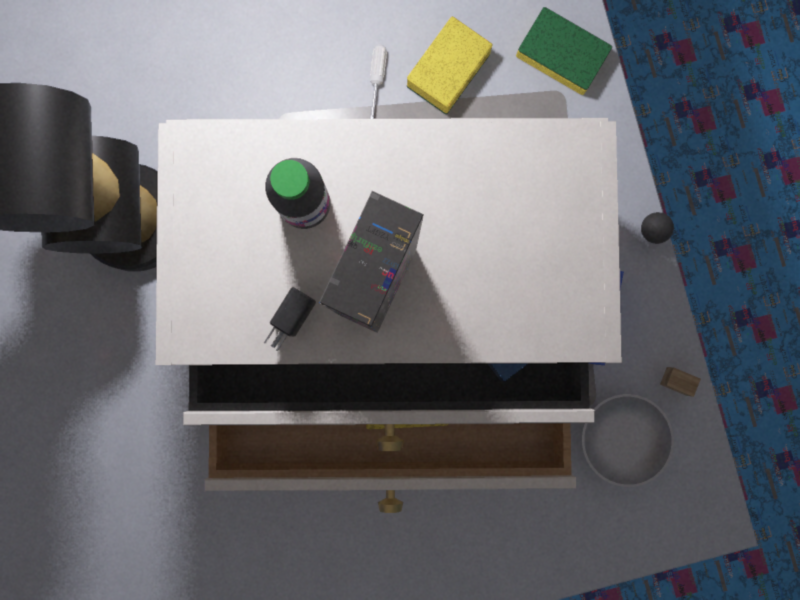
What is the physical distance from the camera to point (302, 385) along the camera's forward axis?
0.833 m

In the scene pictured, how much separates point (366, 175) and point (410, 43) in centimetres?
36.2

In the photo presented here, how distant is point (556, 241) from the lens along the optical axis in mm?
760

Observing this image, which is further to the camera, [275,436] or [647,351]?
[647,351]

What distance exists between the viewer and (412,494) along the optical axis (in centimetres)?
101.5

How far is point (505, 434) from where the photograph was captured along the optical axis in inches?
36.10

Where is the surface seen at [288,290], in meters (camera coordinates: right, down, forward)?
(-0.104, -0.009, 0.756)

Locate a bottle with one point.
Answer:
[298,193]

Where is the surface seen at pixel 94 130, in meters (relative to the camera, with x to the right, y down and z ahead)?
(-0.393, -0.218, 1.041)

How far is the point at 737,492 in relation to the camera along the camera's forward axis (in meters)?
1.018

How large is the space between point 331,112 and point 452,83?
16.0 cm

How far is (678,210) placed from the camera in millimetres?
1715

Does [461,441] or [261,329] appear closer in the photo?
[261,329]

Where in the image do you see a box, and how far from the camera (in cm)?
[373, 262], 56.0 cm

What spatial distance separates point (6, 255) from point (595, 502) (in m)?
0.808

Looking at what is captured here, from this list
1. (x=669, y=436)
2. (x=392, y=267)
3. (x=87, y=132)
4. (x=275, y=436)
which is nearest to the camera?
(x=392, y=267)

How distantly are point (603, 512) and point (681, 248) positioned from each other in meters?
0.860

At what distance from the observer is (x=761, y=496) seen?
5.508 feet

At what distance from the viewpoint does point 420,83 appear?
1010 millimetres
